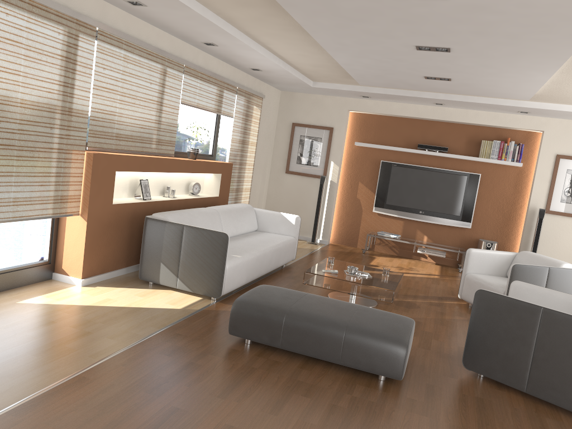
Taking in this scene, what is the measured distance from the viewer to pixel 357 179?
8570 mm

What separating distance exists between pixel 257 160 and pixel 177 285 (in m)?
3.91

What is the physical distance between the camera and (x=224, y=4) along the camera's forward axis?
4.17m

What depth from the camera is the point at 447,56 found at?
14.8ft

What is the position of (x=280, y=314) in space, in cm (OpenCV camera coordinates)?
(-4, 71, 350)

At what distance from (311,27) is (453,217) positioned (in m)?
4.84

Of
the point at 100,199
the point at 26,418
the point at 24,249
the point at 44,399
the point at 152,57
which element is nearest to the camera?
the point at 26,418

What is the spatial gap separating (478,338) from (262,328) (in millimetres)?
1575

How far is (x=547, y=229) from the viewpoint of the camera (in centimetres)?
745

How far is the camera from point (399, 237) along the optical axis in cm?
821

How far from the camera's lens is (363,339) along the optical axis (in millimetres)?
3310

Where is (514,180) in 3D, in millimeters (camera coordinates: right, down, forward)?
(3585, -540, 7783)

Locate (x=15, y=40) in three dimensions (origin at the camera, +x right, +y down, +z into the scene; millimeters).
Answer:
(-1913, -1230, 3502)

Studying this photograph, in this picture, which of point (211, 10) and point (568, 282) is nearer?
point (211, 10)

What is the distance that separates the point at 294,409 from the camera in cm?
282

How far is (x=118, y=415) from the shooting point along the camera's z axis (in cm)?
251

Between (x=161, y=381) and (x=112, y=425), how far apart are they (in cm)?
52

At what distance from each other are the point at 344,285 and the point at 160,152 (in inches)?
96.8

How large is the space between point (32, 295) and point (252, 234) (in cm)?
282

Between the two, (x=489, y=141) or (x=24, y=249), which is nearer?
(x=24, y=249)

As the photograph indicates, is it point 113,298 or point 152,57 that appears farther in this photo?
point 152,57

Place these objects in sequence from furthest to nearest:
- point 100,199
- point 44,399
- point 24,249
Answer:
point 100,199 → point 24,249 → point 44,399

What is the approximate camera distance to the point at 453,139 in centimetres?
803
